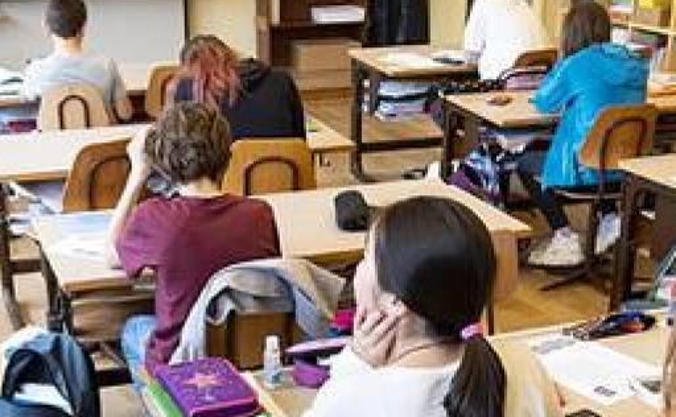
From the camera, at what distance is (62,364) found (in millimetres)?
2917

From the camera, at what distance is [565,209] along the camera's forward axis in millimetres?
5731

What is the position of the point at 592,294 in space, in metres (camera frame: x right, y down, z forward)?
(1.05, 0.36, 4.76)

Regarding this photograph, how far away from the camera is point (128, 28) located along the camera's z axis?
8.06m

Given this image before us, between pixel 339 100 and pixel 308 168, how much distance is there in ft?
15.2

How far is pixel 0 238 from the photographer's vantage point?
14.1 feet

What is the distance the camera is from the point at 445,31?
8662 millimetres

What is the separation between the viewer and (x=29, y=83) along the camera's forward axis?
16.0ft

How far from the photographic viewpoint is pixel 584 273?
489cm

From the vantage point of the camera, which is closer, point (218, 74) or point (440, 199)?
point (440, 199)

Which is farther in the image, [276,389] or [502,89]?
[502,89]

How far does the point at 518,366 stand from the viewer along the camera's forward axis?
167cm

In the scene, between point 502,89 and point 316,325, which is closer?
point 316,325

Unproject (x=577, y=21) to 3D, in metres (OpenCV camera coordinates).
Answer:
(1.00, -0.78, 4.93)

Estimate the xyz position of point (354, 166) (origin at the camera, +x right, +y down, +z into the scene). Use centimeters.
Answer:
(9, -22, 638)

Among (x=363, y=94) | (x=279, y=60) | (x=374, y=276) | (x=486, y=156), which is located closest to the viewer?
(x=374, y=276)

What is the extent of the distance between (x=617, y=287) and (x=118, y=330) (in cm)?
211

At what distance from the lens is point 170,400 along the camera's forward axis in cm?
209

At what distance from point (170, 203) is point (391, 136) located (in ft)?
15.4

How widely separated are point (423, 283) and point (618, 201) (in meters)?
3.35

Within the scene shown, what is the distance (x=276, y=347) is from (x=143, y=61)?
20.3 ft

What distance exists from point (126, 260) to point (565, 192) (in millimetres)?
2544

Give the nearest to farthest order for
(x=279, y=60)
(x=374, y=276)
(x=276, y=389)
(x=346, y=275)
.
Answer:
1. (x=374, y=276)
2. (x=276, y=389)
3. (x=346, y=275)
4. (x=279, y=60)
